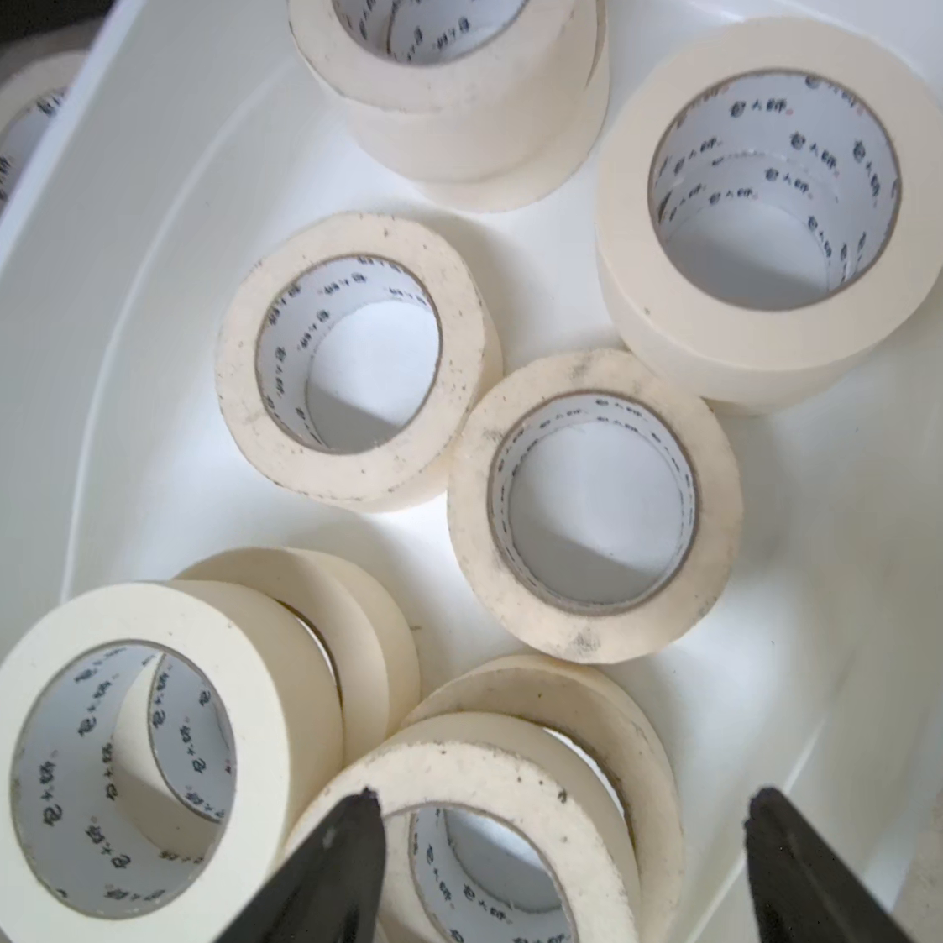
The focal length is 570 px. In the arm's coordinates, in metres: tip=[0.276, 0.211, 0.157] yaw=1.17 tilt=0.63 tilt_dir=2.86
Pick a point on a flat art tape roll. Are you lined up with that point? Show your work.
Flat art tape roll: at (505, 767)
Where the gripper would land if it went straight down: (586, 705)
Offset right in the image ≈ -0.022 m
Offset up in the image ≈ -0.012 m
Image right, in the arm's axes = (cos(yaw), sin(yaw)) = (cos(1.17), sin(1.17)) = (0.390, 0.921)
Image up, in the arm's axes = (-sin(yaw), cos(yaw)) = (-0.921, 0.390)
Move = offset right × image right + offset up × image up = -0.022 × (0.390, 0.921) + (-0.012) × (-0.921, 0.390) = (0.002, -0.025) m
New position = tip + move = (0.276, 0.211) + (0.002, -0.025) = (0.278, 0.186) m
Length of the move = √(0.002² + (-0.025)²) = 0.025 m
Lined up (within 0.02 m)? 0.025 ≥ 0.02, so no
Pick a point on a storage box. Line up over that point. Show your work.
Storage box: at (16, 392)
Where the gripper would land if it went straight down: (586, 705)
Offset right in the image ≈ -0.208 m
Offset up in the image ≈ 0.104 m
Image right, in the arm's axes = (cos(yaw), sin(yaw)) = (cos(1.17), sin(1.17)) = (0.390, 0.921)
Image up, in the arm's axes = (-sin(yaw), cos(yaw)) = (-0.921, 0.390)
Move = offset right × image right + offset up × image up = -0.208 × (0.390, 0.921) + 0.104 × (-0.921, 0.390) = (-0.177, -0.151) m
New position = tip + move = (0.276, 0.211) + (-0.177, -0.151) = (0.099, 0.060) m
Length of the move = √((-0.177)² + (-0.151)²) = 0.233 m
Lined up already (within 0.02 m)? 0.233 ≥ 0.02, so no
